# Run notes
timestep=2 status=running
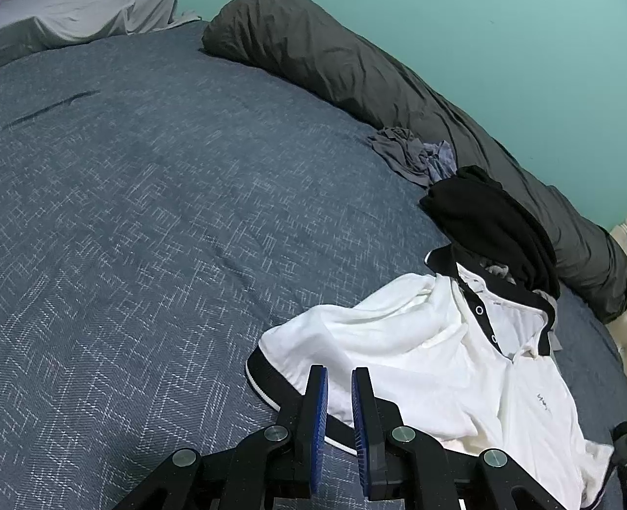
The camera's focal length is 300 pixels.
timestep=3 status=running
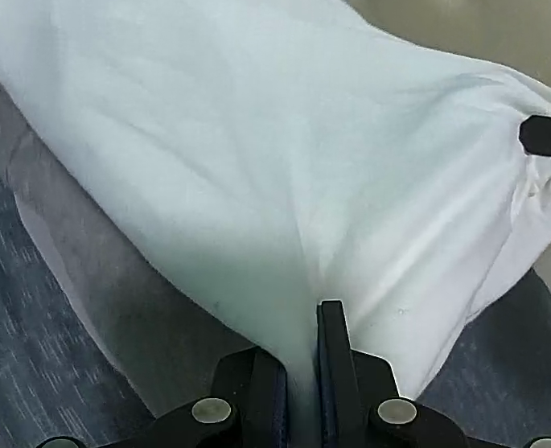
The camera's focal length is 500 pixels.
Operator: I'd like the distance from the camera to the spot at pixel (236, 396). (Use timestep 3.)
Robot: about 0.095 m
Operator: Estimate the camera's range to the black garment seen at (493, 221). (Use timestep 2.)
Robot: about 0.441 m
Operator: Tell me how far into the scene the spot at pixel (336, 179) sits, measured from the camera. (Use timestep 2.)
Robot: about 0.413 m
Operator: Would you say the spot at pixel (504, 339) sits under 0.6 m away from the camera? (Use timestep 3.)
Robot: yes
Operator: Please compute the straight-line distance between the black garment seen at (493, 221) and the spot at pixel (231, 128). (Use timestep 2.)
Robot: about 0.436 m
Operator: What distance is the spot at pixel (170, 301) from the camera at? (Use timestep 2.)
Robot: about 0.176 m
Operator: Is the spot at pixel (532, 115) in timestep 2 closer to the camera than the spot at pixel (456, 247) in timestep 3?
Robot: no
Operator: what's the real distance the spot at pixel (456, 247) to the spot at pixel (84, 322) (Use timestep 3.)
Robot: about 0.228 m
